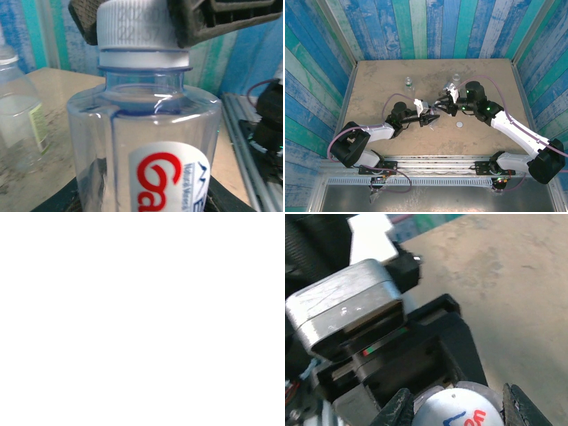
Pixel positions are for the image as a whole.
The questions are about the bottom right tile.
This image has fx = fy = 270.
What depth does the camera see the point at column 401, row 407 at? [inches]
Around 3.1 in.
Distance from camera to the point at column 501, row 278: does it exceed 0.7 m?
No.
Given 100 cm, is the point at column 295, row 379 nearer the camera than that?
Yes.
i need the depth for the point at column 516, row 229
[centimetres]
Around 55.4 cm.
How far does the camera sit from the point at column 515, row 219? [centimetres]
Around 57.8 cm.
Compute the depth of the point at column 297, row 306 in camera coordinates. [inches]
Around 4.1 in.
